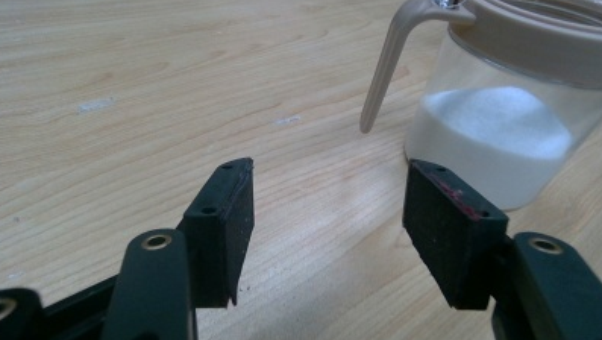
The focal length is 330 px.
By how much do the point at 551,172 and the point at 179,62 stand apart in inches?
10.25

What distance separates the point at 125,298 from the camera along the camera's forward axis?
0.172 feet

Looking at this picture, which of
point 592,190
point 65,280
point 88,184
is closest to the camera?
point 65,280

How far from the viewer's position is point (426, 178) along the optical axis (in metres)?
0.09

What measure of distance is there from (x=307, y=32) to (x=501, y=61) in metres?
0.24

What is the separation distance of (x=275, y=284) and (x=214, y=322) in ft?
0.09

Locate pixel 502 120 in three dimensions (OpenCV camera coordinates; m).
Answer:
(0.089, -0.022, 0.145)

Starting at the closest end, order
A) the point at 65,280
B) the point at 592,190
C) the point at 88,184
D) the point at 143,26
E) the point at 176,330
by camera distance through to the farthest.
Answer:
the point at 176,330, the point at 65,280, the point at 88,184, the point at 592,190, the point at 143,26

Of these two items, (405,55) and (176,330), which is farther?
(405,55)

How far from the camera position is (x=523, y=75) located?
129 millimetres

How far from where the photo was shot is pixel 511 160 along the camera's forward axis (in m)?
0.15

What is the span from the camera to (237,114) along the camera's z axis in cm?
22.0

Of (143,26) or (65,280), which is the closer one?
(65,280)

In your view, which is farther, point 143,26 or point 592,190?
point 143,26

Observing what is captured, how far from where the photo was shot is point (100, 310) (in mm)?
62

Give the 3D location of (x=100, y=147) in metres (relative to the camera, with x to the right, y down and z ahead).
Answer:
(-0.114, -0.013, 0.186)

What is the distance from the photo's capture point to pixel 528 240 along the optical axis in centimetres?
6.6

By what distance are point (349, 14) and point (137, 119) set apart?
283 millimetres

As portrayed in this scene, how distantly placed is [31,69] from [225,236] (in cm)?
26.3

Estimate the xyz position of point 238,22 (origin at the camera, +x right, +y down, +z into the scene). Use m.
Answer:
(-0.065, -0.154, 0.339)

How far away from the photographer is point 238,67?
268 millimetres

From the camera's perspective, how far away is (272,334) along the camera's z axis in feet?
0.40

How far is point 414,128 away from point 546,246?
130 mm
